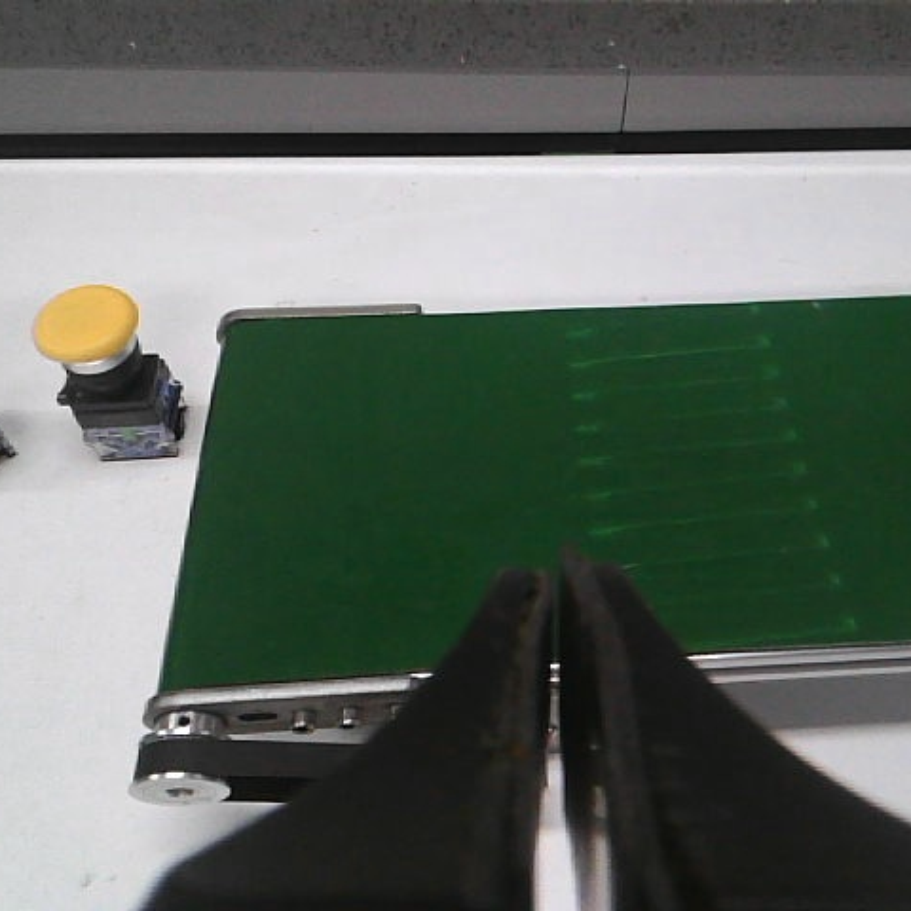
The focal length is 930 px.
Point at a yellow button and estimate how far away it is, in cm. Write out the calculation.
Pixel: (88, 323)
Edge pixels: (35, 323), (137, 323)
Size in pixels = 137 - 35 = 102 px
Real size ≈ 3.7 cm
Distance = focal length · real size / size in pixels = 930 · 3.7 / 102 = 33.7 cm
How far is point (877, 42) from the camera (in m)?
0.496
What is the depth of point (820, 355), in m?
0.365
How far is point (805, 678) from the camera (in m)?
0.302
